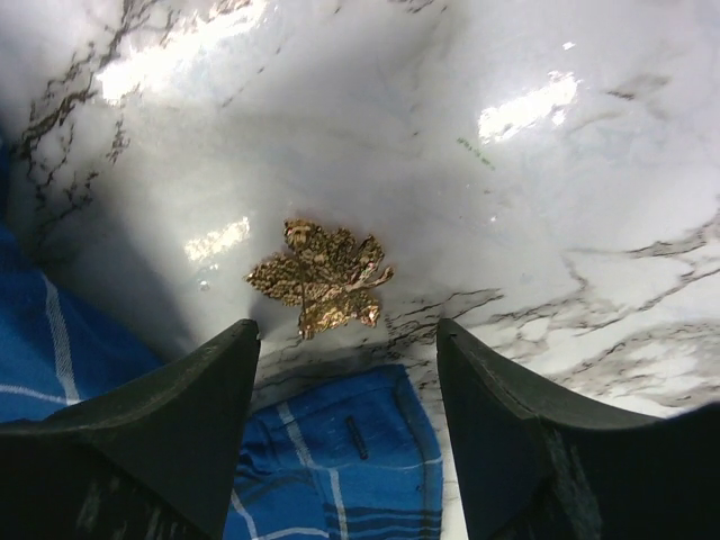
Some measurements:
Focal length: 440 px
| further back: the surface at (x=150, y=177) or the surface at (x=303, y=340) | The surface at (x=303, y=340). |
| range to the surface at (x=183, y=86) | 11.0 cm. |
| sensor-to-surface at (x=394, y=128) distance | 11.5 cm. |
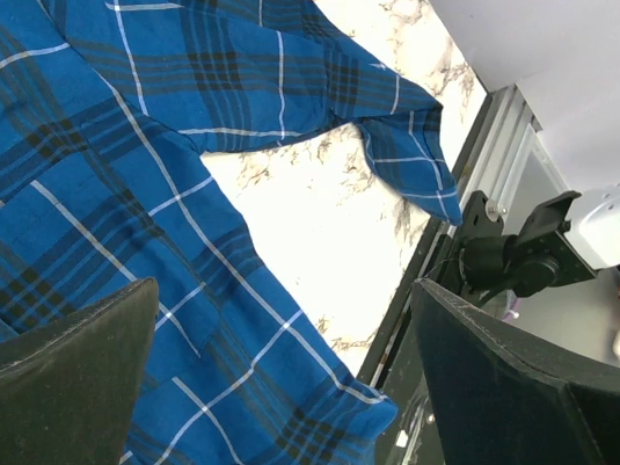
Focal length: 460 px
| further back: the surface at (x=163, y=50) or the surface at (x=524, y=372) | The surface at (x=163, y=50). |
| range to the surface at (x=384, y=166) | 45.6 cm. |
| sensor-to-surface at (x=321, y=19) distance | 44.5 cm. |
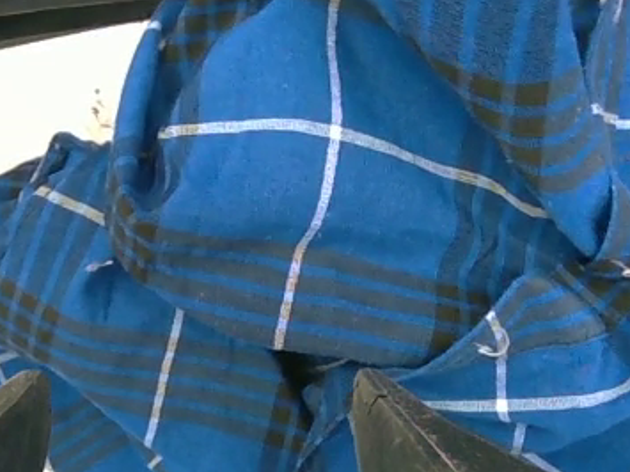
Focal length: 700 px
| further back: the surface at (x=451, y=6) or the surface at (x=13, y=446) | The surface at (x=451, y=6). |
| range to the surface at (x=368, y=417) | 13.4 cm. |
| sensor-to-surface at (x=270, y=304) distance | 20.8 cm. |
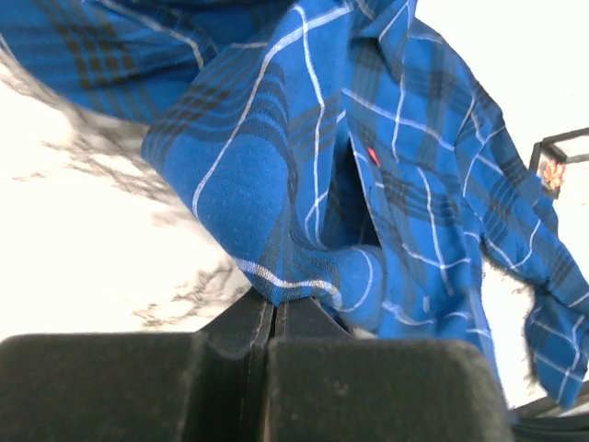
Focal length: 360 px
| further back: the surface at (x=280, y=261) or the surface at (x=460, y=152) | The surface at (x=460, y=152). |
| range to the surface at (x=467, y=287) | 37.3 cm. |
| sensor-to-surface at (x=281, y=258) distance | 11.0 cm. |
